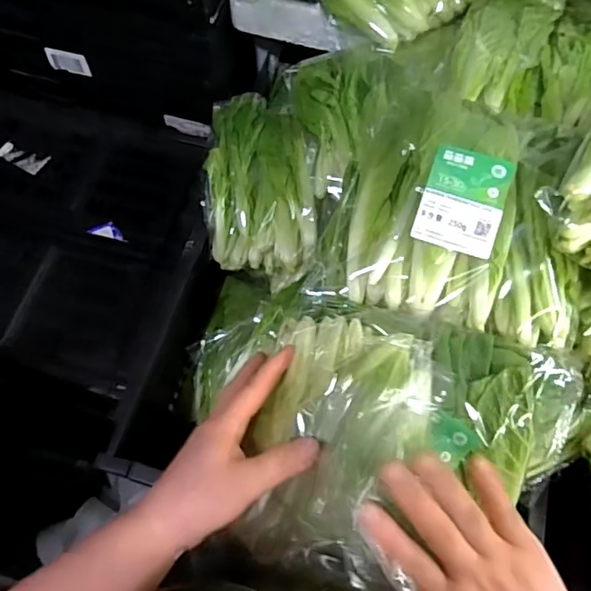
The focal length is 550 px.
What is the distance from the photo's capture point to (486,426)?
0.41 metres

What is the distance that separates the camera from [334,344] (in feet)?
1.32

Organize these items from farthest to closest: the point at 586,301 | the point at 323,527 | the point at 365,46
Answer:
the point at 365,46 > the point at 586,301 > the point at 323,527

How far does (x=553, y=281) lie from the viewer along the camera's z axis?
1.361 ft

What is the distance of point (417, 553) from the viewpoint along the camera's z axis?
1.035ft

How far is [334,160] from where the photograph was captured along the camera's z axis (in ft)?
1.83

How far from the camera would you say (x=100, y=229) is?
0.75m

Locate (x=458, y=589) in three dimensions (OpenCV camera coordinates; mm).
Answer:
(93, 168, 312)

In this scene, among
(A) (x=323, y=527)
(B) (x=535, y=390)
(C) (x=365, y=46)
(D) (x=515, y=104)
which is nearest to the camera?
(A) (x=323, y=527)

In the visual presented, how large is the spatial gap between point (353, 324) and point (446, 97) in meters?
0.21

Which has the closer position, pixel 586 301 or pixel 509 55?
pixel 586 301

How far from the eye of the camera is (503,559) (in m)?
0.32

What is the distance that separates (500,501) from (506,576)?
4.1cm

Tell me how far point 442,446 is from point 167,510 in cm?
20.5

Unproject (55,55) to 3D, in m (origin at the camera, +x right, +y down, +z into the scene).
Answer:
(-0.338, -0.338, 0.768)

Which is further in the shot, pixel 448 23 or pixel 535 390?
pixel 448 23

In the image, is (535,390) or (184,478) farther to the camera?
(535,390)

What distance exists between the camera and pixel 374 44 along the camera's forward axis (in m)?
0.58

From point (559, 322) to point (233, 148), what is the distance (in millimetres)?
375

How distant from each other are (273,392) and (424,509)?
0.460ft

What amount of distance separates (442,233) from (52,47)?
641mm

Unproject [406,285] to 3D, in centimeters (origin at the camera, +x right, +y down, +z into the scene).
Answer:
(8.8, -0.8, 43.2)

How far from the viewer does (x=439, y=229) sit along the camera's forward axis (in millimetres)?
411
